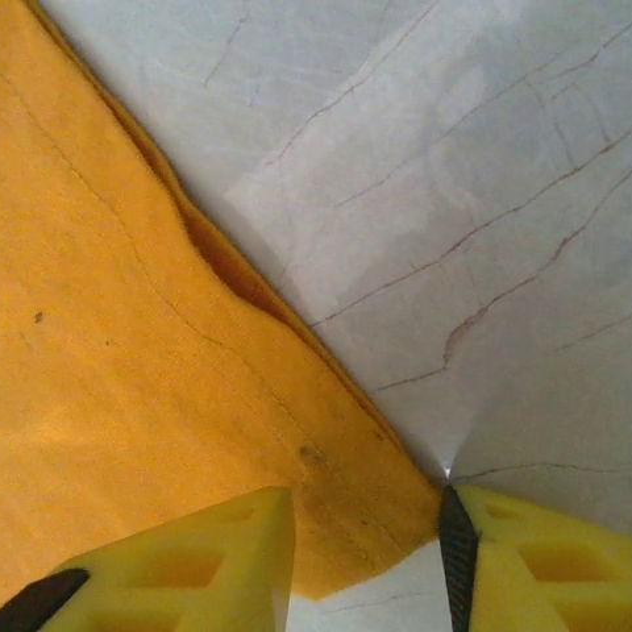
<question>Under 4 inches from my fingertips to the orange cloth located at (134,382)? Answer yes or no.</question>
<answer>yes</answer>
